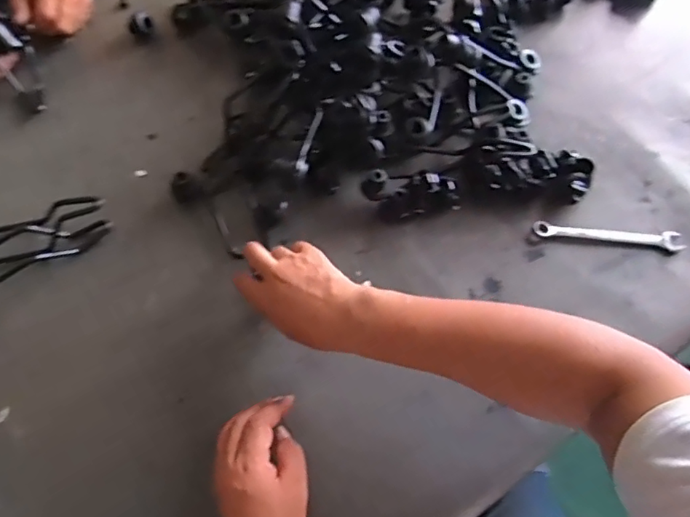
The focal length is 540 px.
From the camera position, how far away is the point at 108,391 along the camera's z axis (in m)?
0.55

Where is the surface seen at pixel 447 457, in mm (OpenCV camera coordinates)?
(106, 206, 550)

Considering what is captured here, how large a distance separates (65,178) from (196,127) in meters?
0.17

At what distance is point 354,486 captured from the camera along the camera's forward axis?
1.844ft

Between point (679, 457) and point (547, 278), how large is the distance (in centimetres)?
29.9

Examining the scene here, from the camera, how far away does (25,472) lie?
19.77 inches

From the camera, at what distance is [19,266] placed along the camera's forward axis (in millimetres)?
590

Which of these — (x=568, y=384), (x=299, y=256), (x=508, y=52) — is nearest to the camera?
(x=568, y=384)

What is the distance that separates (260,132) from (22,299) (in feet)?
1.10

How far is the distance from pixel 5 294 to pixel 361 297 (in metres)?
0.41

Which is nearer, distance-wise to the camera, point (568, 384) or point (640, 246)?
point (568, 384)

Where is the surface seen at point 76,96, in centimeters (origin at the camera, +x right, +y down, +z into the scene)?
(-35.1, -21.0, 71.0)

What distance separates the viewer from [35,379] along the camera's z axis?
552mm

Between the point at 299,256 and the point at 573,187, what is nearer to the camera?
the point at 299,256

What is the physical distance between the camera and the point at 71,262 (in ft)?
2.03

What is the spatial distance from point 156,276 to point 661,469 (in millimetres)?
509

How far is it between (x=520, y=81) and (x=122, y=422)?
638 mm

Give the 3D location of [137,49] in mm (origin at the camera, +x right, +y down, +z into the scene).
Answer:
(-287, -289, 758)

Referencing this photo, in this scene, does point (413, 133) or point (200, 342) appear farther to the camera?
point (413, 133)

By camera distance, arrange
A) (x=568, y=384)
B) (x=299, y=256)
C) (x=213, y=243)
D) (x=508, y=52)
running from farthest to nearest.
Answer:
(x=508, y=52) > (x=213, y=243) > (x=299, y=256) > (x=568, y=384)

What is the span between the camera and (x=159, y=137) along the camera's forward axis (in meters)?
0.70

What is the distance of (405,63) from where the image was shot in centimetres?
60.0

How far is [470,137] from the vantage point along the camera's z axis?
700 mm
